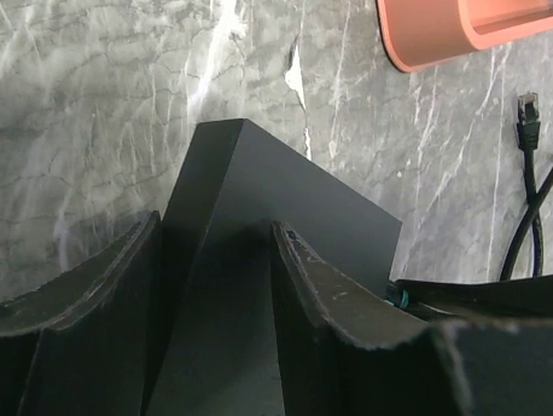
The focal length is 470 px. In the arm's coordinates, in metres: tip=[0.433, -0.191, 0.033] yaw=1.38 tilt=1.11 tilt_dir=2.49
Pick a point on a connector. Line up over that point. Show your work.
Connector: at (529, 122)
Going straight down, the gripper lands at: (217, 231)
Gap right in the image ≈ 0.303 m
Gap up in the image ≈ 0.069 m
Image right, in the arm's axes = (cos(yaw), sin(yaw)) = (cos(1.38), sin(1.38)) = (0.190, 0.982)
Image up, in the arm's axes = (-sin(yaw), cos(yaw)) = (-0.982, 0.190)
Move = gap right × image right + gap up × image up = 0.303 × (0.190, 0.982) + 0.069 × (-0.982, 0.190) = (-0.010, 0.311) m
Goal = tip + move = (0.433, -0.191) + (-0.010, 0.311) = (0.423, 0.120) m
Distance to move = √((-0.010)² + 0.311²) = 0.311 m
Lined up before the move (within 0.02 m)? 0.311 ≥ 0.02, so no
